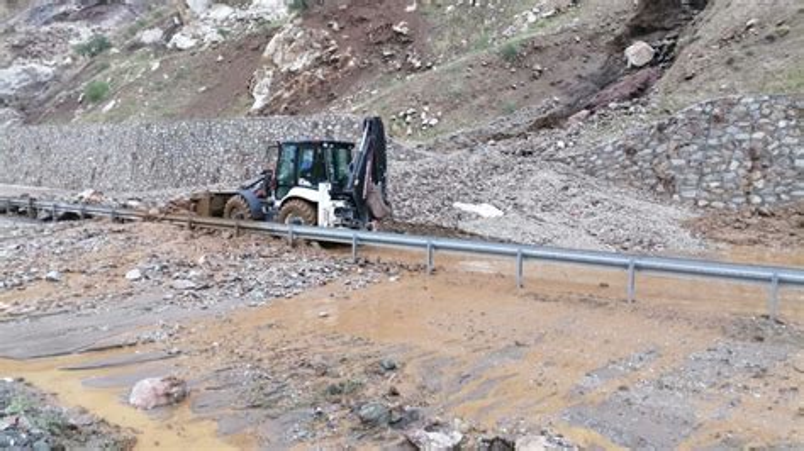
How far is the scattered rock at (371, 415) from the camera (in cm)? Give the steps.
Endpoints: (356, 414), (390, 414)
True span: about 27.4 cm
Apparent span = 390 - 356 = 34 px
Focal length: about 730 px
Distance from the camera = focal length * true span / apparent span = 730 * 27.4 / 34 = 588.3 cm
